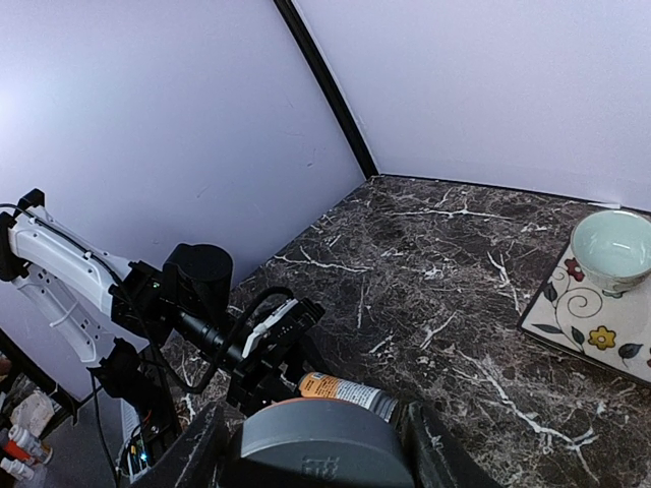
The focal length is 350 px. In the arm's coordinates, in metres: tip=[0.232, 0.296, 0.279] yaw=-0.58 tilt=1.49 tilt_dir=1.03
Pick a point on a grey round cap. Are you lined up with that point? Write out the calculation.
Grey round cap: at (312, 439)
Going straight down, the gripper lands at: (317, 421)
Gap right in the image ~ 0.006 m
Gap up in the image ~ -0.015 m
Image right, in the arm's axes = (cos(yaw), sin(yaw)) = (cos(-0.58), sin(-0.58)) = (0.836, -0.548)
Image up, in the arm's axes = (-sin(yaw), cos(yaw)) = (0.548, 0.836)
Move = gap right * image right + gap up * image up = 0.006 * (0.836, -0.548) + (-0.015) * (0.548, 0.836) = (-0.003, -0.016) m
Target = tip + move = (0.232, 0.296) + (-0.003, -0.016) = (0.229, 0.280) m
Distance to move = sqrt((-0.003)**2 + (-0.016)**2) = 0.016 m
Lined up (within 0.02 m)? 0.016 < 0.02, so yes
